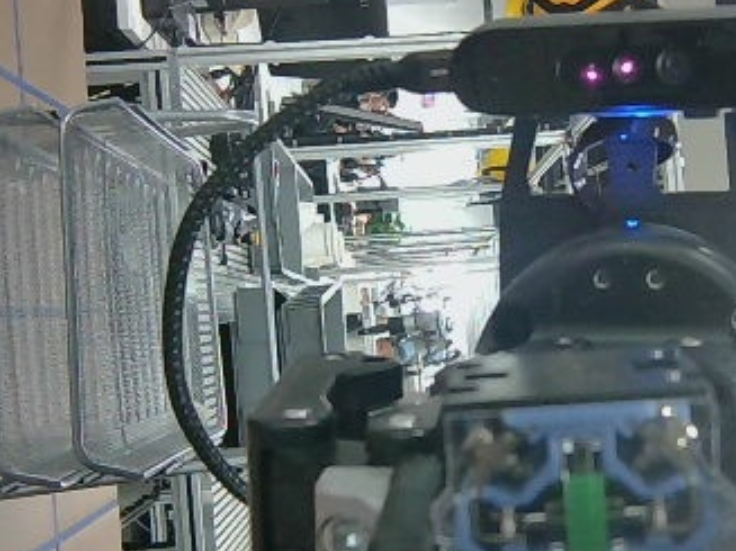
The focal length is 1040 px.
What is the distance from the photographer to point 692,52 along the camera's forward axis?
0.228m

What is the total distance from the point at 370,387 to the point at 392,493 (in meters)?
0.046

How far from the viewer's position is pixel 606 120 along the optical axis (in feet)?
0.797

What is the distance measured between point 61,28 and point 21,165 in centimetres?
53.6

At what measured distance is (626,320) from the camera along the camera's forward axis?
0.231 meters

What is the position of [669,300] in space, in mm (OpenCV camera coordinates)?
(67, 5, 228)

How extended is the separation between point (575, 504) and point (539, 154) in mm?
134

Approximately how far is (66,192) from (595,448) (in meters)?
0.673

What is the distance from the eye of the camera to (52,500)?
1.127 metres

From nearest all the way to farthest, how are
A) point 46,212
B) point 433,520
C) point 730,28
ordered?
point 433,520 → point 730,28 → point 46,212

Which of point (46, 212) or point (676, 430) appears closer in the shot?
point (676, 430)

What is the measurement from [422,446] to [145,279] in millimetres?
762

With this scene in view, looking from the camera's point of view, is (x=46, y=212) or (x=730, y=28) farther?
(x=46, y=212)

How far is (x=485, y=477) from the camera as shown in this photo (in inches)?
5.98

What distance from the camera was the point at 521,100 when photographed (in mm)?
233

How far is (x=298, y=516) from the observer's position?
0.183 metres

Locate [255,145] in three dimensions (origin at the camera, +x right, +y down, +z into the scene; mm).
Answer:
(-29, -34, 280)

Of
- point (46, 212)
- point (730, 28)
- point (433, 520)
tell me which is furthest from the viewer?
point (46, 212)

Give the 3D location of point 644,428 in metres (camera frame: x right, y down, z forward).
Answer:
(0.042, 0.023, 0.154)

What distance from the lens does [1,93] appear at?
1081 mm

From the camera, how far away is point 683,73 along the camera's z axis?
229 mm
